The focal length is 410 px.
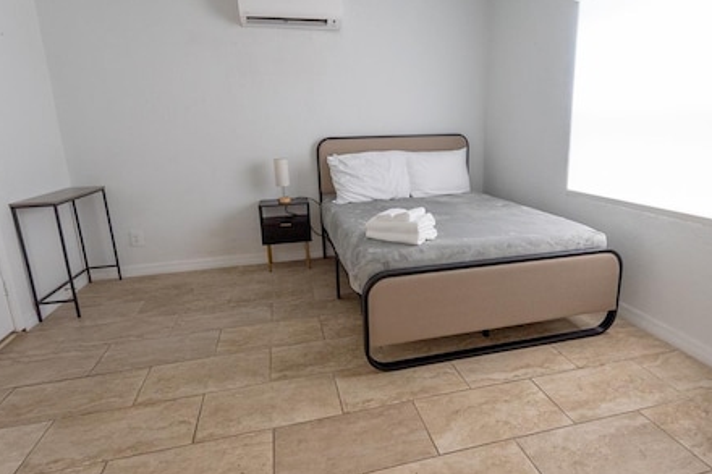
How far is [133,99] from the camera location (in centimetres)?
333

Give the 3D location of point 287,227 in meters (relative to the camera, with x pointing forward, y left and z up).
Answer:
(3.36, 0.54, 0.08)

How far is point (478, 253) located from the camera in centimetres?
203

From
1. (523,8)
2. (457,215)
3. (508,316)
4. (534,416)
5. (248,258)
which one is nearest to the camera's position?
(534,416)

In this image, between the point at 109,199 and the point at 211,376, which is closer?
the point at 211,376

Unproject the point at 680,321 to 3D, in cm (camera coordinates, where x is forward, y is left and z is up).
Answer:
(202, -173, -45)

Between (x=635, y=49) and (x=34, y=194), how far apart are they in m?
3.87

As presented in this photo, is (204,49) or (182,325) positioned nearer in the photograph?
(182,325)

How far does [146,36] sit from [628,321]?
3.94 meters

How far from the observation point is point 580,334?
2187mm

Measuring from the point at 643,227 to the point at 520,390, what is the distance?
123cm

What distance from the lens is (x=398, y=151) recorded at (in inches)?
138

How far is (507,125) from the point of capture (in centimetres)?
347

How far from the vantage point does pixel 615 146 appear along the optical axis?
2.33 m

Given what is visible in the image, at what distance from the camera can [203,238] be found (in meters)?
3.66

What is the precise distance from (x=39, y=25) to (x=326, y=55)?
2.04 meters

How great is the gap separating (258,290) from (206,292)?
383 mm

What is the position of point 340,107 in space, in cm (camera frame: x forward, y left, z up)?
(359, 11, 114)

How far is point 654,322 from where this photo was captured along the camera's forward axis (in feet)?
7.09

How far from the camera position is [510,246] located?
2053 millimetres

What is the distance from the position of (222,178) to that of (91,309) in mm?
1346

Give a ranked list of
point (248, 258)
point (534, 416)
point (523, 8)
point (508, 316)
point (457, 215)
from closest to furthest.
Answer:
point (534, 416)
point (508, 316)
point (457, 215)
point (523, 8)
point (248, 258)

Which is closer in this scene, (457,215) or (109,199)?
(457,215)
